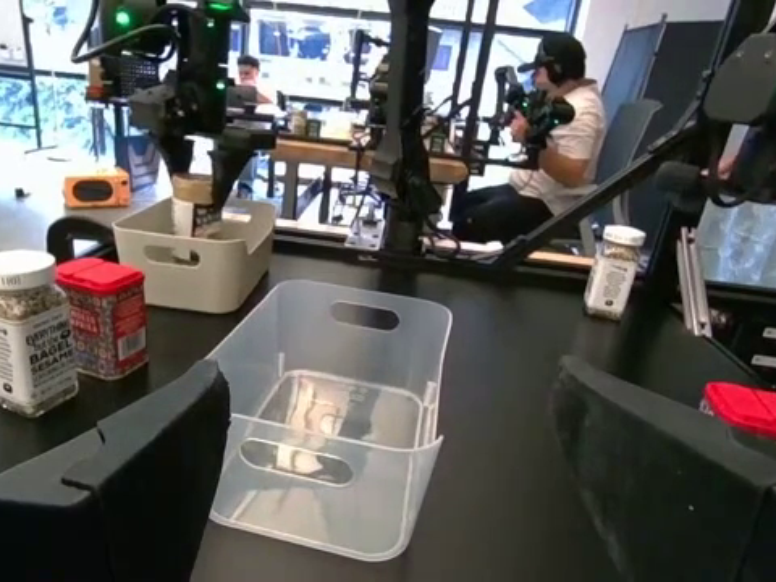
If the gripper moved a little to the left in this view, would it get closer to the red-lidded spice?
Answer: yes
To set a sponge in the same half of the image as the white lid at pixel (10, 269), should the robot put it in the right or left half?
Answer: left
